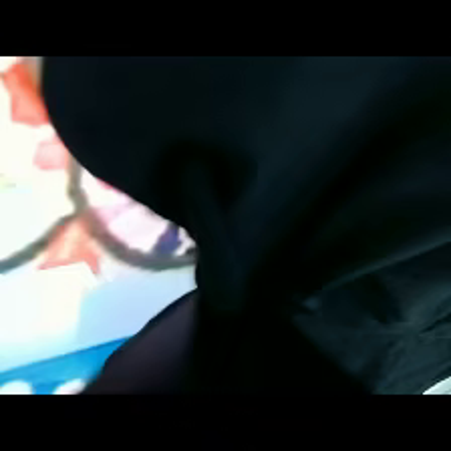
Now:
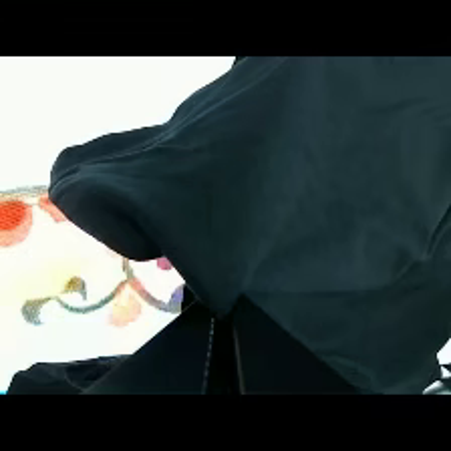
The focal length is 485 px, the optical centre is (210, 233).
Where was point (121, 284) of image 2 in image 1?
[67, 224]
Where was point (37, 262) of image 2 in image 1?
out of view
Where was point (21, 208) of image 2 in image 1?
out of view
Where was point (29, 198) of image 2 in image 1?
out of view
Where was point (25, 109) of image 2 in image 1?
out of view
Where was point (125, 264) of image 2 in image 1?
[75, 188]
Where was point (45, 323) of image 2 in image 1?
out of view
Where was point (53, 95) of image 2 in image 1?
out of view
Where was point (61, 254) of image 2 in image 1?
out of view
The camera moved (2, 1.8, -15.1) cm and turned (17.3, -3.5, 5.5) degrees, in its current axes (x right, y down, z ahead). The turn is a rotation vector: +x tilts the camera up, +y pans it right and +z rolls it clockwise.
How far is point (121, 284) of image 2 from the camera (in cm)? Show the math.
Same point in image 1: (67, 224)
Lens distortion: small
Without the rotation = (67, 224) rotated by (-17.3, 3.5, -5.5) degrees = (100, 386)
Disparity in y = 386 - 284 = 102 px
Pixels from centre = 386 - 233 = 153 px
Depth = (focal length × move down - pixels from centre × move ahead) / disparity = (485 × 1.8 - 153 × (-15.1)) / 102 = (873 - (-2310.3)) / 102 = 3183.3 / 102 = 31.2 cm
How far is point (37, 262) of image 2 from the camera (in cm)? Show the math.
Same point in image 1: out of view, so can't triangulate
Depth by eye ≈ 28.7 cm
